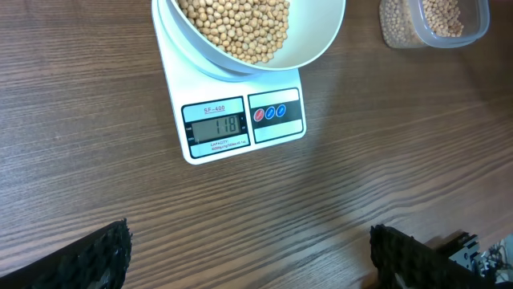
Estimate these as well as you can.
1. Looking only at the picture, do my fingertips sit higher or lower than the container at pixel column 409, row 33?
lower
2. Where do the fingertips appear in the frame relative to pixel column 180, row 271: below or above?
above
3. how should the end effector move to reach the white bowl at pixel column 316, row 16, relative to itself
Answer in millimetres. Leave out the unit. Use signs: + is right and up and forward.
(59, 74, 220)
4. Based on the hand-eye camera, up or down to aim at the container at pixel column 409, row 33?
up
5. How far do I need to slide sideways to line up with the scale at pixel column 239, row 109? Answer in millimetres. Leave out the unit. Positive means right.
-20
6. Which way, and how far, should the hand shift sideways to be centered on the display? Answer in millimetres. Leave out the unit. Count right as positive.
-45
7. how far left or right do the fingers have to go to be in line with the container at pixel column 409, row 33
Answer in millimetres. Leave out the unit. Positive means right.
209
